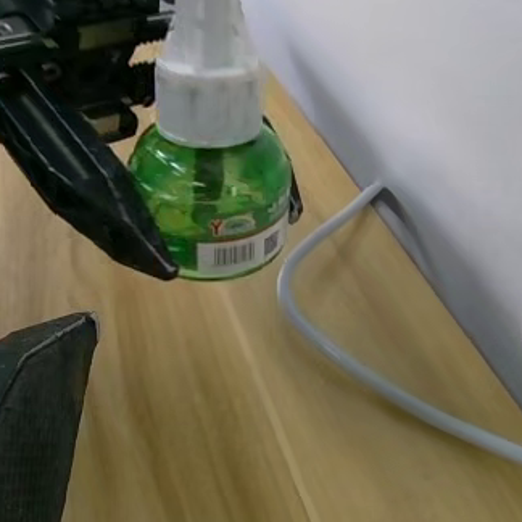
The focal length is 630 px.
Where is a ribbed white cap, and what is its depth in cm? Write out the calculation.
Position in the image: (207, 70)
Endpoints: (163, 52), (253, 52)
Size in pixels = 253 - 163 = 90 px
Actual size ~ 2.1 cm
Depth = focal length * actual size / size in pixels = 630 * 2.1 / 90 = 14.7 cm
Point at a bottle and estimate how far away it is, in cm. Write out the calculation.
Position in the image: (210, 168)
Endpoints: (172, 29), (240, 275)
Size in pixels = sqrt((240 - 172)**2 + (275 - 29)**2) = 255 px
Actual size ~ 6.4 cm
Depth = focal length * actual size / size in pixels = 630 * 6.4 / 255 = 15.8 cm
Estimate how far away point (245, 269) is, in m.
0.171
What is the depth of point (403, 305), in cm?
32.2
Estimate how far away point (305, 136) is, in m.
0.436
